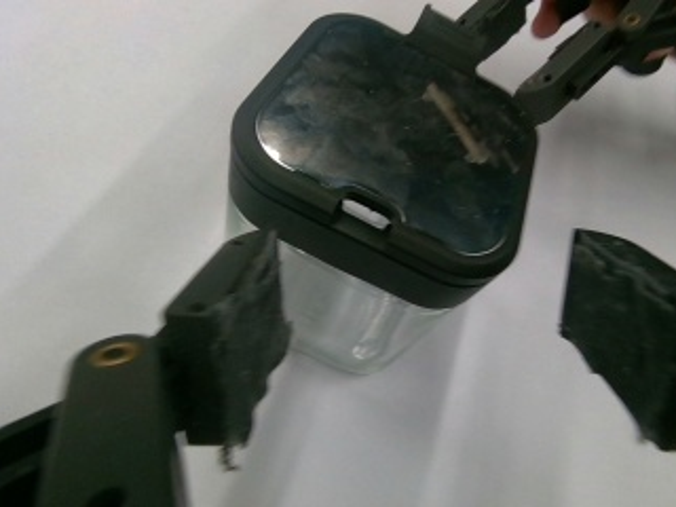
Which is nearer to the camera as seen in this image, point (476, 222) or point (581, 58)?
point (476, 222)

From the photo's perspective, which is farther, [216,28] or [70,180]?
[216,28]

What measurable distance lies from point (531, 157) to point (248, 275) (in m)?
0.09

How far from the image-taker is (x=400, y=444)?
6.36 inches

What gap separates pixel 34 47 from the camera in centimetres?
21.3

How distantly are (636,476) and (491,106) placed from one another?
161 mm

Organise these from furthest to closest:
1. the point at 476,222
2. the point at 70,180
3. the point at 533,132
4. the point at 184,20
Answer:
the point at 184,20 → the point at 70,180 → the point at 533,132 → the point at 476,222

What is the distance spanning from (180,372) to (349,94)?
7.9cm

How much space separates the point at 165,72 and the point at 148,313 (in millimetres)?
123

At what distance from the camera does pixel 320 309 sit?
0.470 ft

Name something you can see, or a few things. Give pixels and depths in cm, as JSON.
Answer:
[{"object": "black lid", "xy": [385, 148], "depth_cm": 11.1}]

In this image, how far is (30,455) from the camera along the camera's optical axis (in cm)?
6.4

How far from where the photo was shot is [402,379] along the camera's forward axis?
174mm

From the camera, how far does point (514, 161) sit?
11.9cm

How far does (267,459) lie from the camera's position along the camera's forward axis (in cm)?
15.0

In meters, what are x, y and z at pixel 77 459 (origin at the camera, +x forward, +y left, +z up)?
(0.053, 0.029, -0.023)

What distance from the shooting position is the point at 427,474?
6.24 inches

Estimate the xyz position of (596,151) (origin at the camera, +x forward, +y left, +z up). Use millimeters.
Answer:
(281, -167, 66)
